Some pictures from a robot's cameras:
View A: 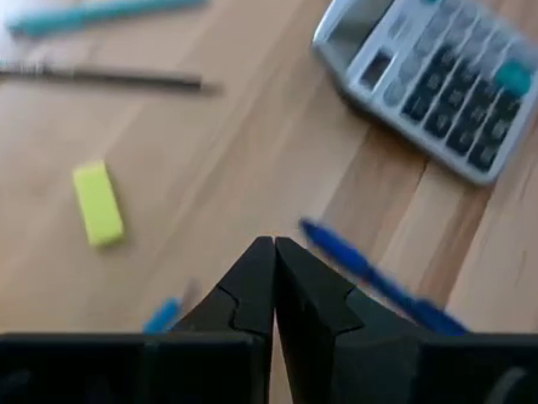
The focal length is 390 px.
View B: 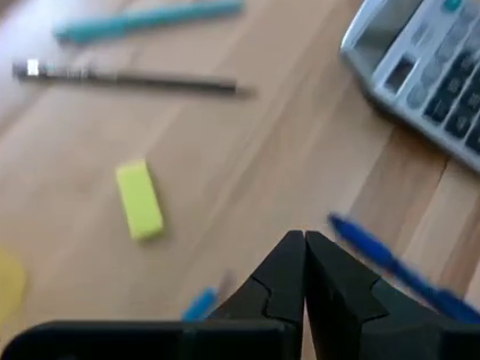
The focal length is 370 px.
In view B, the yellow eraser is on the left.
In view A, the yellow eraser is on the left.
